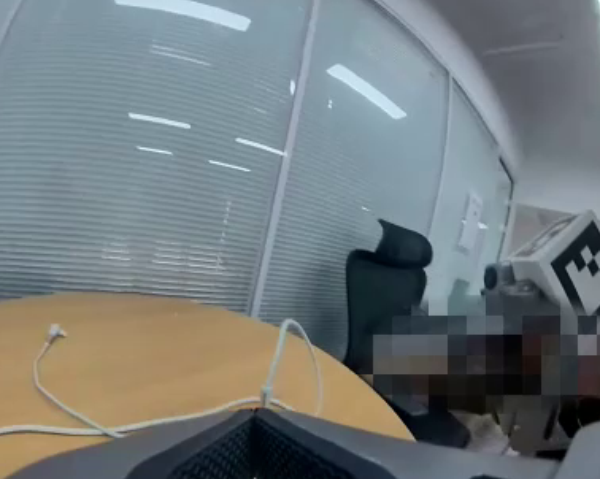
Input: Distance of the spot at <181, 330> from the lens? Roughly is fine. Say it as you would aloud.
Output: four hundred ninety-nine millimetres
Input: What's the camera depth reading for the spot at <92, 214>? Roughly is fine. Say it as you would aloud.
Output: five hundred seventy-two millimetres
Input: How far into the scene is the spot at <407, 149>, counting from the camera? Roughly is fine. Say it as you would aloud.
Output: one thousand two hundred seventy-eight millimetres
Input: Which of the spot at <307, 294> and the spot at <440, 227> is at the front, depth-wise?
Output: the spot at <307, 294>
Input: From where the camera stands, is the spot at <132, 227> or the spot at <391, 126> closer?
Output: the spot at <132, 227>
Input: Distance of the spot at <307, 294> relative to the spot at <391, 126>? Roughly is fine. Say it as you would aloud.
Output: nine hundred twenty-nine millimetres
